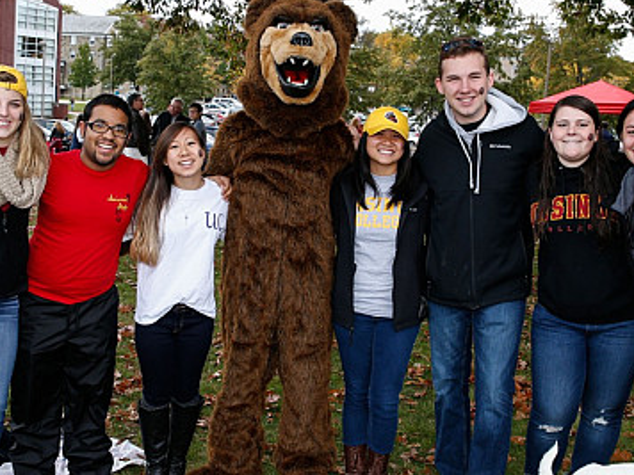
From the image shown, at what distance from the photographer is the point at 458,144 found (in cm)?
389

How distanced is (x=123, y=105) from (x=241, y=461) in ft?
6.80

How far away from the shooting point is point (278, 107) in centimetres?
418

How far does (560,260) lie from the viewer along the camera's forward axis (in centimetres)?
368

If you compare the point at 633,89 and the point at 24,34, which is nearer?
the point at 633,89

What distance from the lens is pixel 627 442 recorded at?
5444 millimetres

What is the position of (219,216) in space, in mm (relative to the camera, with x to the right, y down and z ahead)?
(-529, -117, 4122)

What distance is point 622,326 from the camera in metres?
3.66

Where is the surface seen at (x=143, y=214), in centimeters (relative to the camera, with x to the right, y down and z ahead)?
(-90, -12, 392)

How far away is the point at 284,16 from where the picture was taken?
4.26 meters

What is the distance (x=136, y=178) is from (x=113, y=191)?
0.55ft

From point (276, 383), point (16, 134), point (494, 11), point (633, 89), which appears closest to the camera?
point (16, 134)

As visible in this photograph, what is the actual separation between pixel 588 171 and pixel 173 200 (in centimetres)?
208

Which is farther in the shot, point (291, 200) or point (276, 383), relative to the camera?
point (276, 383)

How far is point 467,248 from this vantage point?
379 cm

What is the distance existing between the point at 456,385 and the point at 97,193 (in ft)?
6.93

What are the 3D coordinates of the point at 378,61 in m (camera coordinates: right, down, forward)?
(1.93, -5.58, 24.03)

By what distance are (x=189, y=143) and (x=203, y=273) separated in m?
0.69

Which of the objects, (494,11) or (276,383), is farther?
(494,11)

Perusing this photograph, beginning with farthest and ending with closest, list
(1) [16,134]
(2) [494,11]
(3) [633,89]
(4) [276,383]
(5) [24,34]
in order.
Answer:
(5) [24,34]
(3) [633,89]
(2) [494,11]
(4) [276,383]
(1) [16,134]

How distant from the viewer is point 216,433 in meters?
4.30

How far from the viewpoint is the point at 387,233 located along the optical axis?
3.99 m

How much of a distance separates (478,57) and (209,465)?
266 centimetres
